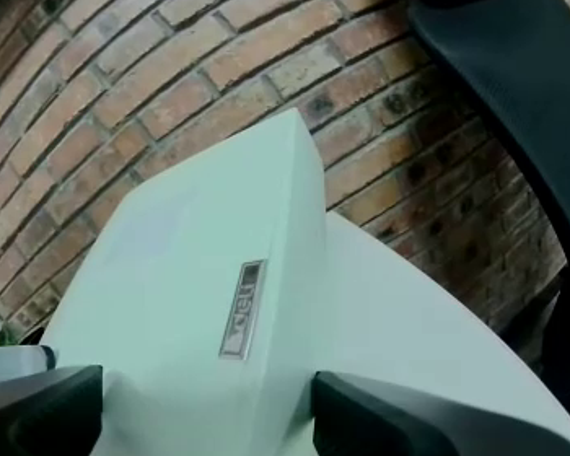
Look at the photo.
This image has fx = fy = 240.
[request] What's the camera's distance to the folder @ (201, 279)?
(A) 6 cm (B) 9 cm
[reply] B
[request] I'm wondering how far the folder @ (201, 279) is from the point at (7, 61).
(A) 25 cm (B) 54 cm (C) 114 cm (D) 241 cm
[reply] B
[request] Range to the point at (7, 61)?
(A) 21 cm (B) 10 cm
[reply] A
